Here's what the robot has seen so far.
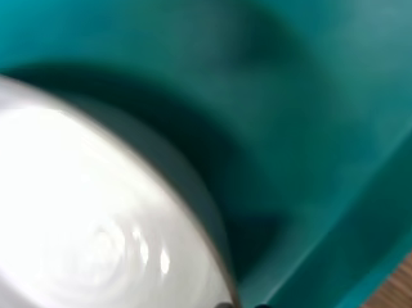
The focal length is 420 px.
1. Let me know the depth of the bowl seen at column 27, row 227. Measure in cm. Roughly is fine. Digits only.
13
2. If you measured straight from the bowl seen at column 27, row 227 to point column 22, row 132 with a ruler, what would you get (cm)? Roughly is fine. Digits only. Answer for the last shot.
3
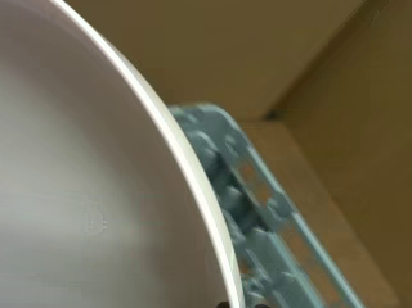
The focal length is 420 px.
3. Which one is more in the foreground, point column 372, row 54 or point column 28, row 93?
point column 28, row 93
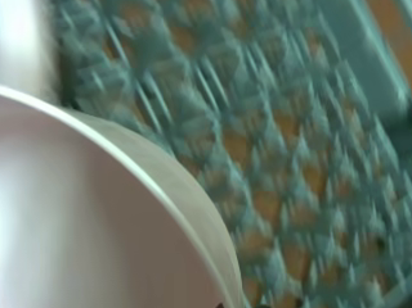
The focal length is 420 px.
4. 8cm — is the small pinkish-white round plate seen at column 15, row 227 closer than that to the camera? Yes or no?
No.
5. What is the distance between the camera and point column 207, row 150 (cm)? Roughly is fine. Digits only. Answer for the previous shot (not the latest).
50
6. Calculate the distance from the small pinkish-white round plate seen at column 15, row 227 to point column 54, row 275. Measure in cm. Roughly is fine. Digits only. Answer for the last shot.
2
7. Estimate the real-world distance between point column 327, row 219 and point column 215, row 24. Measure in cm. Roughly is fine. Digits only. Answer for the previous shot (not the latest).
33
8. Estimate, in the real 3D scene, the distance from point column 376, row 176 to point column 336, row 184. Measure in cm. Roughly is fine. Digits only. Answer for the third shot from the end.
1
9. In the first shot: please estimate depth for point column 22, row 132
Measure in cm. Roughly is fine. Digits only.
12
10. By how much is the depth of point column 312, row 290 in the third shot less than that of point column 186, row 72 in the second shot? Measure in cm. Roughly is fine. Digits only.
21
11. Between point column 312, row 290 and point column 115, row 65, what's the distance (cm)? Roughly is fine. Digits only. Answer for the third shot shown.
22
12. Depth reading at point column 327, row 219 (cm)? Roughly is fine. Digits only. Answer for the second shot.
61
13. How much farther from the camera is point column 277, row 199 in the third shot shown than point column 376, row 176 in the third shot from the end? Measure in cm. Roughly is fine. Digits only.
21
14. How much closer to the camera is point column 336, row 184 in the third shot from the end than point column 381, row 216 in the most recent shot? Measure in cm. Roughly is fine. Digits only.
23
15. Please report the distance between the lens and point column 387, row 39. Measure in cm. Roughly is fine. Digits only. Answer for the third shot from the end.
10
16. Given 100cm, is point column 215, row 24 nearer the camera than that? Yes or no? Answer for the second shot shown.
Yes.
